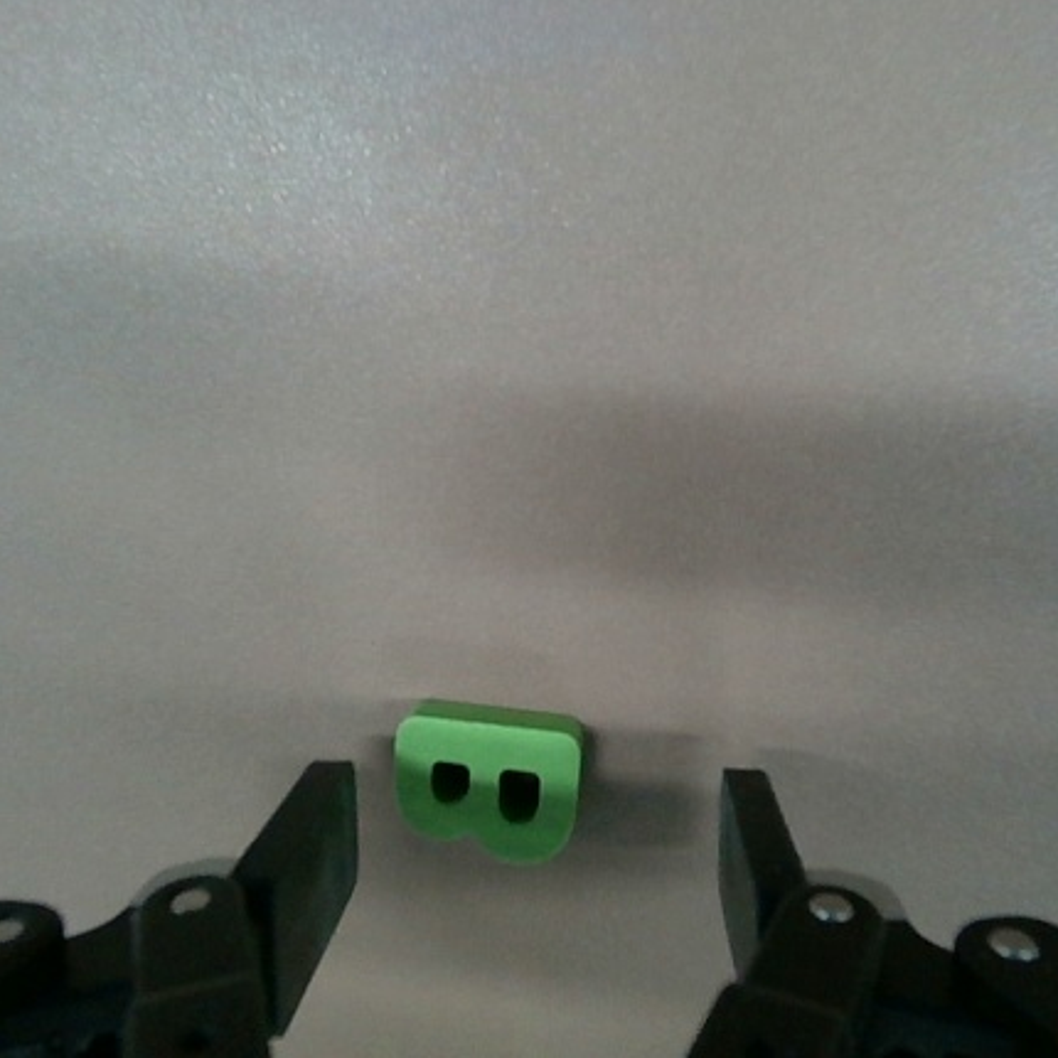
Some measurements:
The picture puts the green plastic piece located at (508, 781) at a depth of 16.3 cm.
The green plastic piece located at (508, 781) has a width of 3.1 cm.
